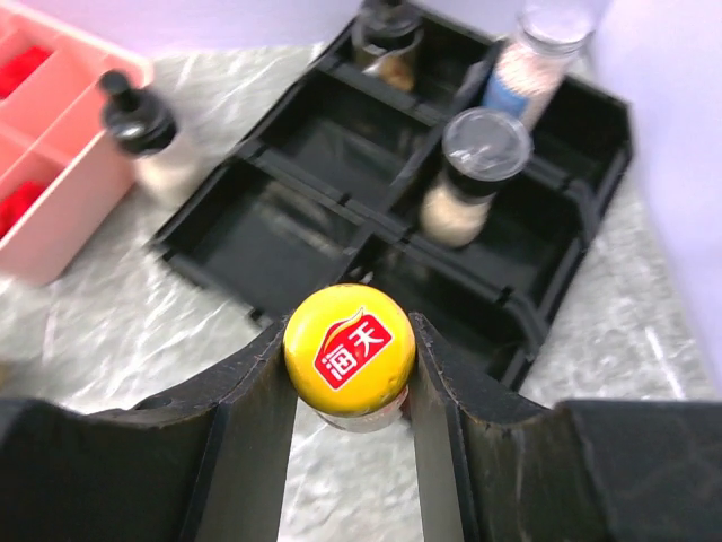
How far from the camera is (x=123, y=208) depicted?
1.488ft

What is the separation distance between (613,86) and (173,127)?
508 millimetres

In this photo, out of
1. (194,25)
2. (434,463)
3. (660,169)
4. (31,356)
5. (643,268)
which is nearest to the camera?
(434,463)

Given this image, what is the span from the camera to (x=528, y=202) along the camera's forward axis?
0.413 metres

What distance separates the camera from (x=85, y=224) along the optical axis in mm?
420

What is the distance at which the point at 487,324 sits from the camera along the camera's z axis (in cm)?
38.1

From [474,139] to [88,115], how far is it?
379 millimetres

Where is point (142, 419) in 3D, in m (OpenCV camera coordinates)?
(-0.031, 0.021, 0.061)

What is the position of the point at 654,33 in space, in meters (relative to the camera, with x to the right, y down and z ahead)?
(0.304, -0.250, 0.467)

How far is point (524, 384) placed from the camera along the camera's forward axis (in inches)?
15.65

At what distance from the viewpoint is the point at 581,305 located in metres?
0.426

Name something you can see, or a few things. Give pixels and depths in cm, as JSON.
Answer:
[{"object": "dark-topped bottle", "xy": [386, 38], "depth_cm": 41.3}, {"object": "black organizer", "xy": [283, 242], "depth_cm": 44.3}, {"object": "pale bead jar", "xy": [530, 58], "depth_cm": 36.2}, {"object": "yellow-capped sauce bottle", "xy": [348, 353], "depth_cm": 10.7}, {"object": "grey-lidded shaker", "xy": [473, 174], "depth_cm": 31.8}]

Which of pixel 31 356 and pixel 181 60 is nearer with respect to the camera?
pixel 31 356

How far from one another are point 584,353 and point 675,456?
1.388 feet

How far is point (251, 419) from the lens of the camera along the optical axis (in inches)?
3.28

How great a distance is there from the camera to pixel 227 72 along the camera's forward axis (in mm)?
525

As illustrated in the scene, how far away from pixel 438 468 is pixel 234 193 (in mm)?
420

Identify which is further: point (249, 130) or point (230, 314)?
point (249, 130)
